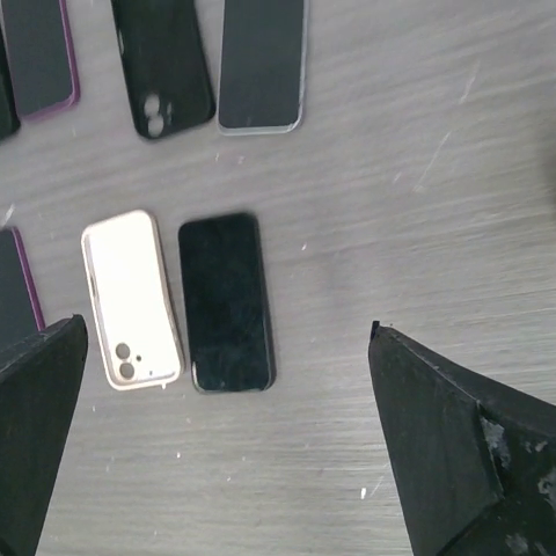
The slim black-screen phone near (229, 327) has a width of 7.1 cm.
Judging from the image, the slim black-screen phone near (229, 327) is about 14.4 cm long.
